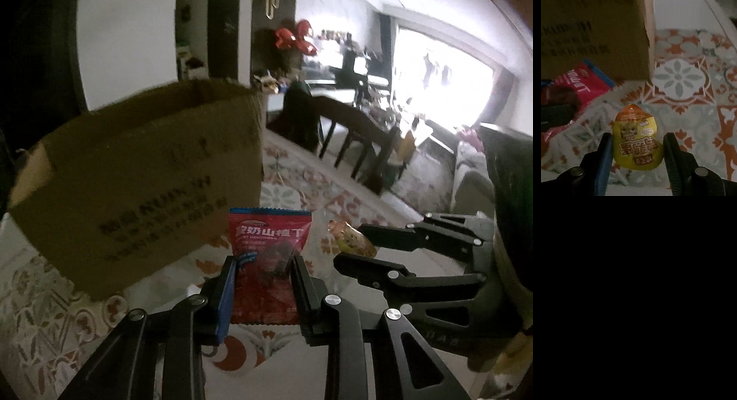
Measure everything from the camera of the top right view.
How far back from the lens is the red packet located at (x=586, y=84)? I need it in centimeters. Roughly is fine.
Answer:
13 centimeters
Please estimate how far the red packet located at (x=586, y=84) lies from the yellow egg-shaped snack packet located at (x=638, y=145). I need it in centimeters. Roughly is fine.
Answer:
6 centimeters
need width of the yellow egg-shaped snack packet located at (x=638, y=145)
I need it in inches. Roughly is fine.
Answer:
1 inch
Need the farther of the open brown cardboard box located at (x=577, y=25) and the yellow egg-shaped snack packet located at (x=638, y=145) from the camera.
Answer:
the open brown cardboard box
